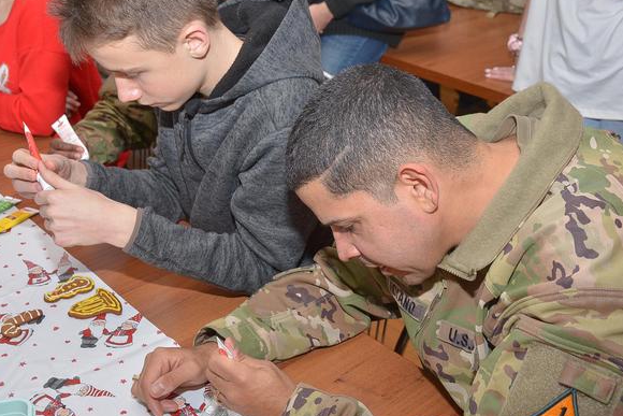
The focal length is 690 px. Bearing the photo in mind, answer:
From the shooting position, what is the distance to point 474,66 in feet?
9.20

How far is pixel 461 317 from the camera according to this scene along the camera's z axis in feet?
3.64

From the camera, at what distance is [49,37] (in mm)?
2004

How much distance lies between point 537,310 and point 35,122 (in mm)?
1531

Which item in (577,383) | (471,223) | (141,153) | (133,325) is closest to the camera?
(577,383)

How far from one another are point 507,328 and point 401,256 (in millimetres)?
183

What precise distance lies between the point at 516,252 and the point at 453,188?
5.0 inches

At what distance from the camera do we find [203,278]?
1.37 metres

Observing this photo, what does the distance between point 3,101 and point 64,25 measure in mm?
757

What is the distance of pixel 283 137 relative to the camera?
4.37ft

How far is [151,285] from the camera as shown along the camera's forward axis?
1.39 meters

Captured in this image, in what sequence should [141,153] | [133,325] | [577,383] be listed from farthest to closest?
[141,153] → [133,325] → [577,383]

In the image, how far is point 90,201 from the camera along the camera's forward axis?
51.7 inches

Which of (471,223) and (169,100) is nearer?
(471,223)

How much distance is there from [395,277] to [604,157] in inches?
15.7

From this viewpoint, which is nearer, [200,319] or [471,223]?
[471,223]

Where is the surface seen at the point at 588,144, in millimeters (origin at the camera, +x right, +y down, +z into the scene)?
(416, -95, 1045)

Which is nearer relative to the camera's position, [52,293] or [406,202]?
[406,202]

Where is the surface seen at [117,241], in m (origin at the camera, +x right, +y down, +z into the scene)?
(-0.37, 0.06, 1.32)

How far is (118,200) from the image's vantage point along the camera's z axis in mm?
1653

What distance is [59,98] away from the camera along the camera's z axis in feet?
6.63

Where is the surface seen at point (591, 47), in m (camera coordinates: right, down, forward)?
(0.87, -0.50, 2.16)

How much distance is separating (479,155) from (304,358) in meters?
0.48
